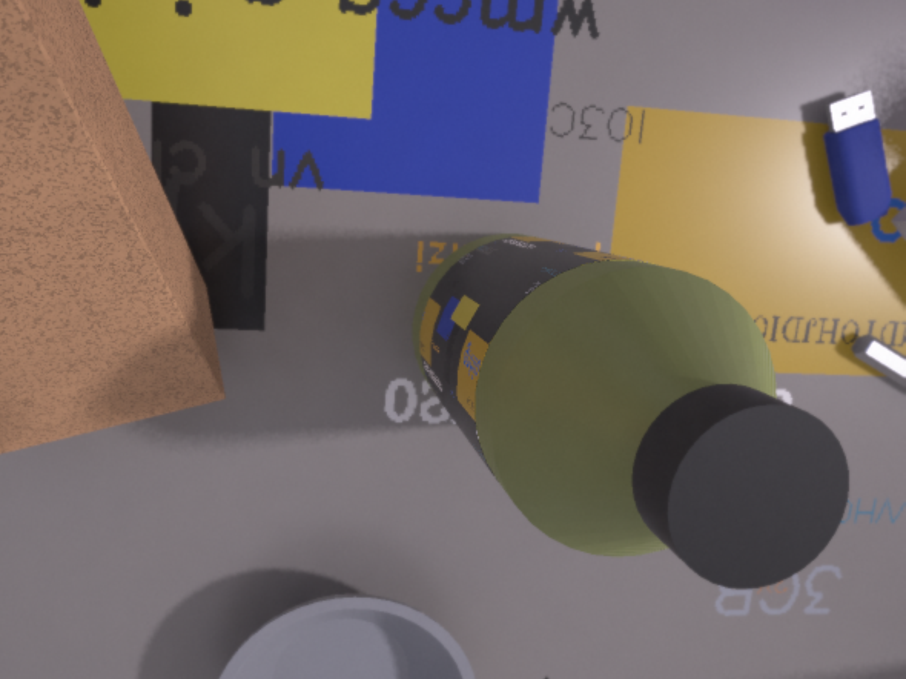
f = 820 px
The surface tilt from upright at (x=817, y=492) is 90°.
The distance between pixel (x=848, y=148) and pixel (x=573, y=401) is 0.174 m.
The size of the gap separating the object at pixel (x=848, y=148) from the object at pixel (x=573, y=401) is 0.087 m.
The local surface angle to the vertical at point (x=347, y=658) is 90°.
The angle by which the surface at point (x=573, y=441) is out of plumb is 32°.
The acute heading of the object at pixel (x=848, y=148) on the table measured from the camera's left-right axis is 72°.
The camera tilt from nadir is 16°.
